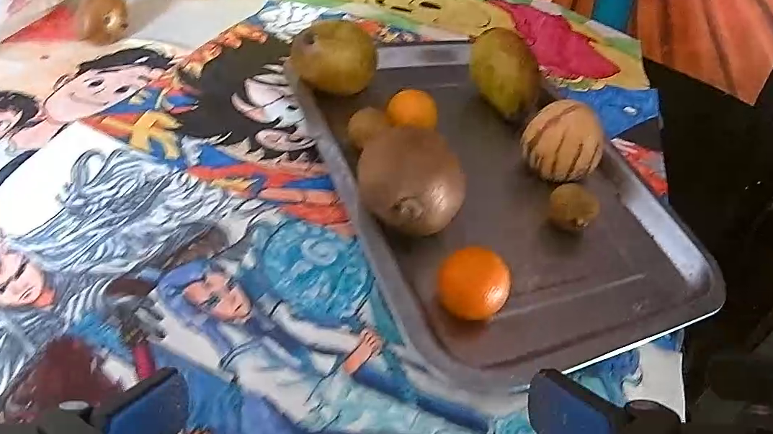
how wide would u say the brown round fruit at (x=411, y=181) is Around 0.053 metres across.
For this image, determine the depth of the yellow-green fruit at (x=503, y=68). It's roughly 0.353 metres from the lens.
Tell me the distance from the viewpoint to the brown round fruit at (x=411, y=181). Around 0.249 metres.
